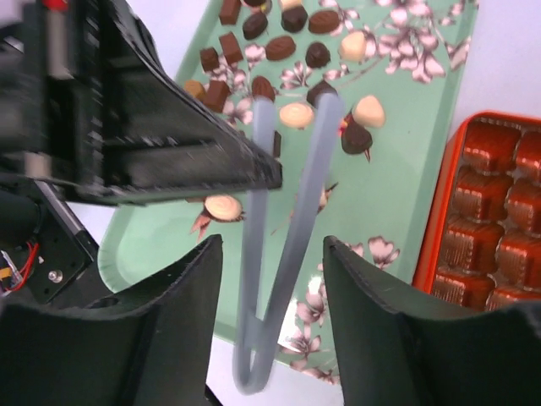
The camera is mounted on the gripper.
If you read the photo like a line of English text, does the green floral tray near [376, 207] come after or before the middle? After
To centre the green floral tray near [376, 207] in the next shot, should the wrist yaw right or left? Right
